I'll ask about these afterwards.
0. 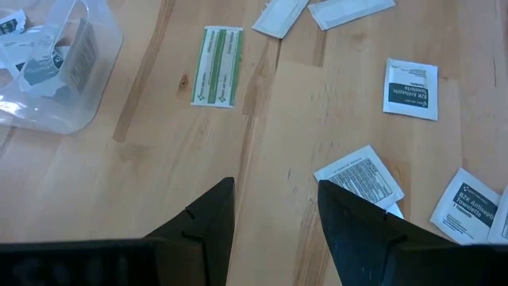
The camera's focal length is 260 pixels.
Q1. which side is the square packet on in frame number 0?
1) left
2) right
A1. 2

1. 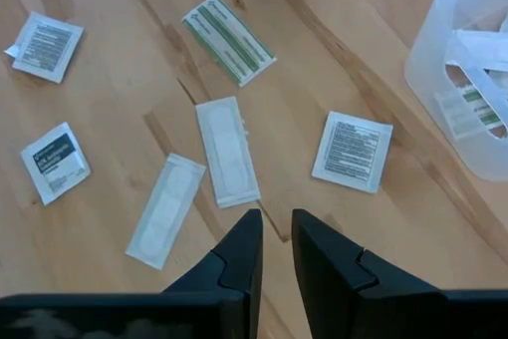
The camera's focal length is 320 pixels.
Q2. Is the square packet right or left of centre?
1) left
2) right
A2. 2

